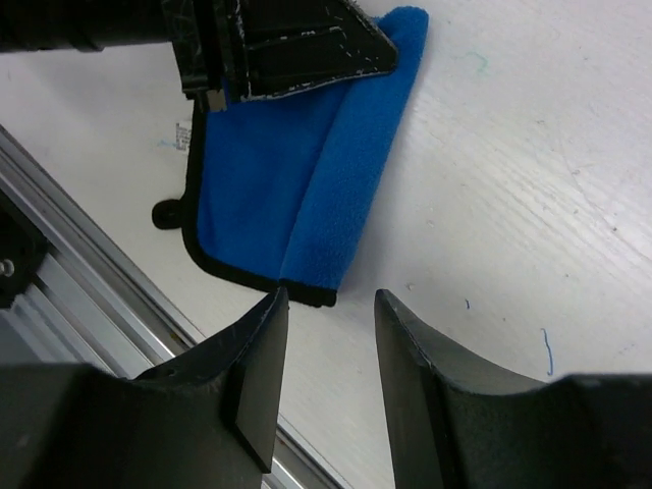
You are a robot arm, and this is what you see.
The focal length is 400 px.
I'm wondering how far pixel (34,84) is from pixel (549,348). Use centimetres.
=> 39.7 cm.
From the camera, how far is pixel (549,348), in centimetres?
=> 19.9 cm.
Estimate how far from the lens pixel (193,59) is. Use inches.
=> 5.9 in.
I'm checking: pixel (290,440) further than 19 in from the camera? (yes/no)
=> No.
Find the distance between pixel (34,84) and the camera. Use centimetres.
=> 30.5 cm.
